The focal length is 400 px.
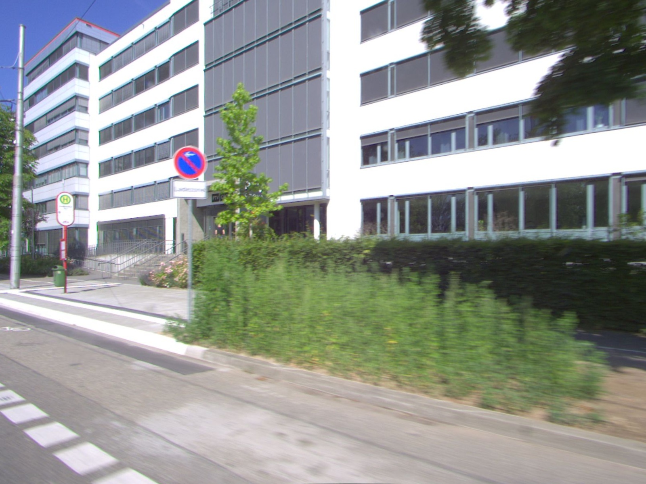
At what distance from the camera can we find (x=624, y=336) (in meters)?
6.59

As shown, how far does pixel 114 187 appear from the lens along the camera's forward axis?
3913cm

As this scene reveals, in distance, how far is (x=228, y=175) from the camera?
1607 cm

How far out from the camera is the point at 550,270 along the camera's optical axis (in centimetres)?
738

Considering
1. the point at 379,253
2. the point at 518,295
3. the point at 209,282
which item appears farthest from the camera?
the point at 379,253

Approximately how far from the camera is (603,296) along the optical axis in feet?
22.4

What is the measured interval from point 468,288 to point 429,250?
122cm

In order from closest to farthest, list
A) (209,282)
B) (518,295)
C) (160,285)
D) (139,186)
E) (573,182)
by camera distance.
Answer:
(209,282)
(518,295)
(573,182)
(160,285)
(139,186)

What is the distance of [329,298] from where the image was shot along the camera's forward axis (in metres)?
5.42

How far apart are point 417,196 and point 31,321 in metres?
14.5

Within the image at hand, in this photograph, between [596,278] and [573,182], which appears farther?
[573,182]

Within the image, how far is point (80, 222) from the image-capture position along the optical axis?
41.0m

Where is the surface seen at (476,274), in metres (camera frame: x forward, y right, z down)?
(8.37, 3.33, 0.66)

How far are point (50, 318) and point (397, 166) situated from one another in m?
14.4

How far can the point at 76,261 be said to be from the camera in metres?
33.5

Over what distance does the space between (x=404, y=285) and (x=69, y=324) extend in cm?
790

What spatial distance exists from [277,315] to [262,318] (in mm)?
1155

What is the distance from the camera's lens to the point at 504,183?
15.5m

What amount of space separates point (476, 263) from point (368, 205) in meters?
11.8

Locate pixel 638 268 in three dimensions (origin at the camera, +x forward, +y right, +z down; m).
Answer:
(6.48, 5.44, 0.43)

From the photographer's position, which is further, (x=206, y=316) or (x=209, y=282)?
(x=209, y=282)

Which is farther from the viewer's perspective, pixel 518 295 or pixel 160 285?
pixel 160 285

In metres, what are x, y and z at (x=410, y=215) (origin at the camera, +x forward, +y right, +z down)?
(26.19, 5.88, -1.73)
